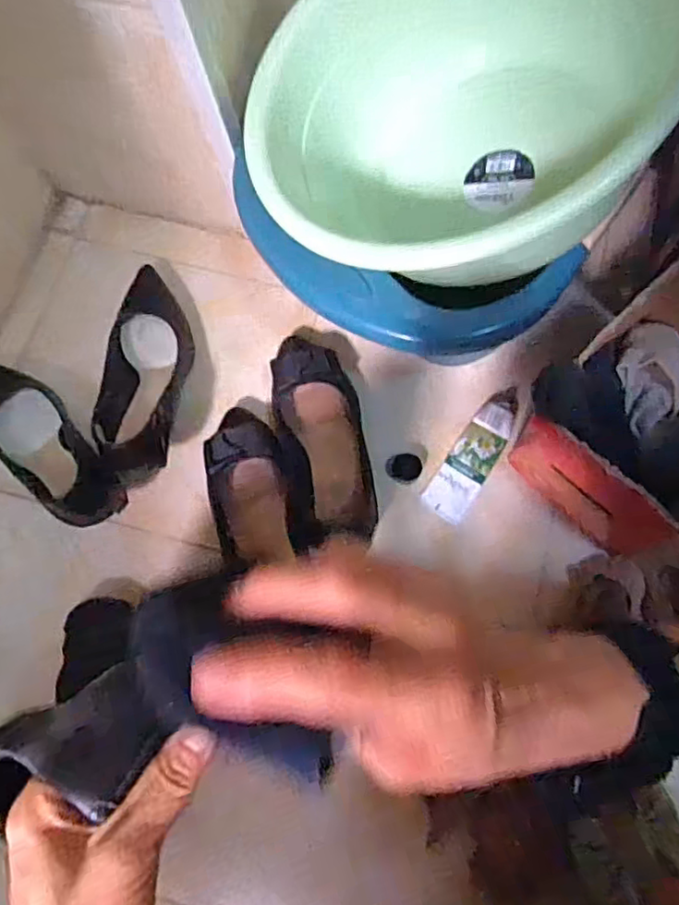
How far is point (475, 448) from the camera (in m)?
0.627
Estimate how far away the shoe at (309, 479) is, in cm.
63.0
